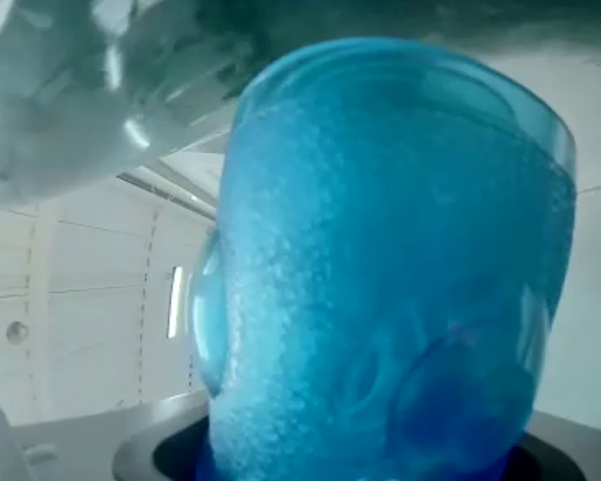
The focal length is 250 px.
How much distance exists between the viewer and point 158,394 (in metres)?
3.751

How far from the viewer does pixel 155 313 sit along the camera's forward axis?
12.415 feet

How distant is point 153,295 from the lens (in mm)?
3743

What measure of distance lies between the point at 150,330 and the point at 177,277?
3.183 feet

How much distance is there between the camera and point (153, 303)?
3.736 m

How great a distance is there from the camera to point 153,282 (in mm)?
3724

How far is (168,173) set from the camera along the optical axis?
0.803 m

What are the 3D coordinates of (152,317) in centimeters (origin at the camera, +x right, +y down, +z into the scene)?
(-245.1, 118.2, 370.3)

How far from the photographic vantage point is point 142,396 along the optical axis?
10.956 ft

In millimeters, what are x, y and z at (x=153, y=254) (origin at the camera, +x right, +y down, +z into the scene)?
(-2300, 177, 3687)

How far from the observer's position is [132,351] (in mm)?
3230

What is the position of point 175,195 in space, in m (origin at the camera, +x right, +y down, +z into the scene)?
(-1.869, -0.693, 3.599)

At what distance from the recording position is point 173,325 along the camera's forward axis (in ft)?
12.569
